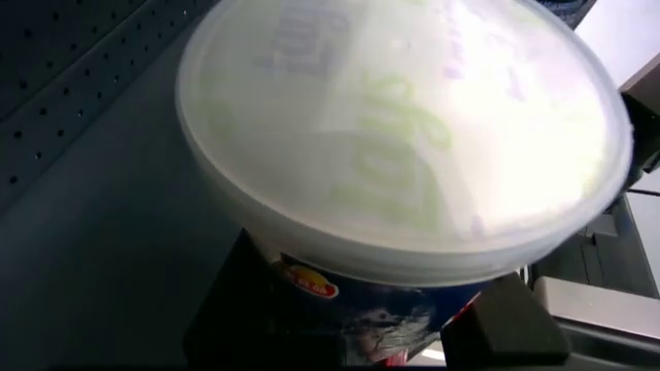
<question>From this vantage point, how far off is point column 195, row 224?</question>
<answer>10.1 in.</answer>
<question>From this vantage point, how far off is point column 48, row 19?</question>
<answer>9.5 in.</answer>
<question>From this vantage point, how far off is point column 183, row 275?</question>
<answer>9.3 in.</answer>
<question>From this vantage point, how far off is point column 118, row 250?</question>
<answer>9.4 in.</answer>
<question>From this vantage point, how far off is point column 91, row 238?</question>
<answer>9.5 in.</answer>
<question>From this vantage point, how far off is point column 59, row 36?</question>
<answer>9.9 in.</answer>
